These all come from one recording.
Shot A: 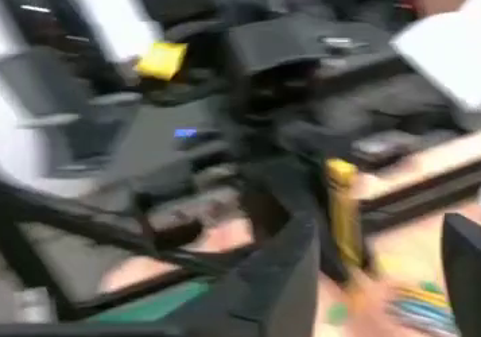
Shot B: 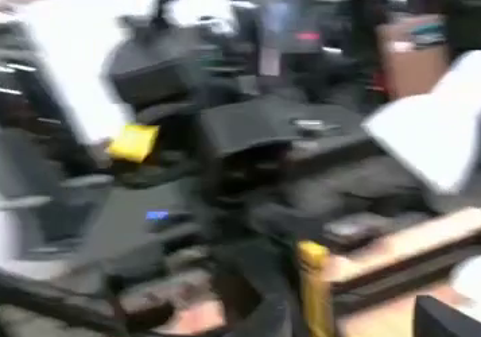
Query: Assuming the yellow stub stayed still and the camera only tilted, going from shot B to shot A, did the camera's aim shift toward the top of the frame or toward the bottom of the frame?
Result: toward the bottom of the frame
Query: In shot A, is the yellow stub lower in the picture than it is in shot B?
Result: no
